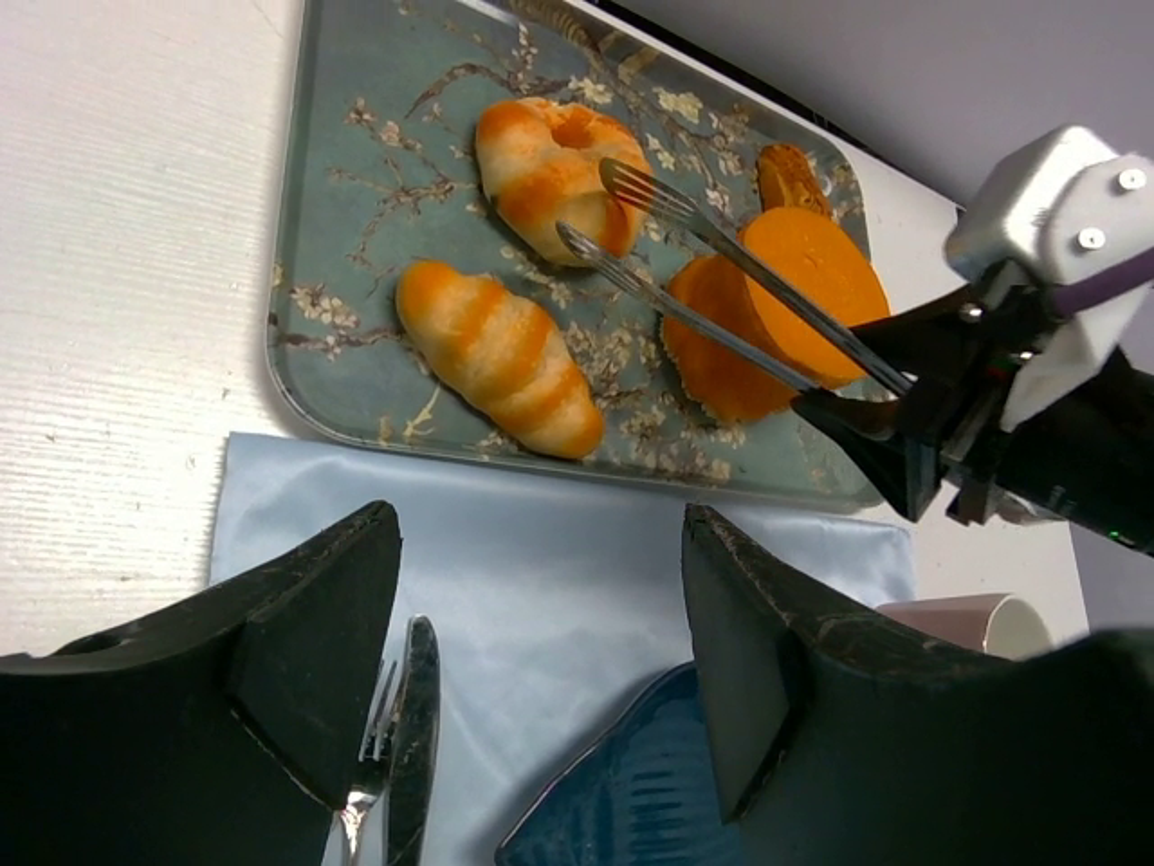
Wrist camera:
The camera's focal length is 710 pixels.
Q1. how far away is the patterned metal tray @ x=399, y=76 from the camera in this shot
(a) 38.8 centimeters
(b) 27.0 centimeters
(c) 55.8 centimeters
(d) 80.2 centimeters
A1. a

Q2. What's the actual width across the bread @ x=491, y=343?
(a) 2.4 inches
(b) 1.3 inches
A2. a

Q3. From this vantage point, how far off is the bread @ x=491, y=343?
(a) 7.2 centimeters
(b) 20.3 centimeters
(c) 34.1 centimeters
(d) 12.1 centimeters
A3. c

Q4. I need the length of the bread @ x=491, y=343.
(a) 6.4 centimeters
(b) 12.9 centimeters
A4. b

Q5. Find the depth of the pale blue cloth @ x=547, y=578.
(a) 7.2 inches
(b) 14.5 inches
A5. b

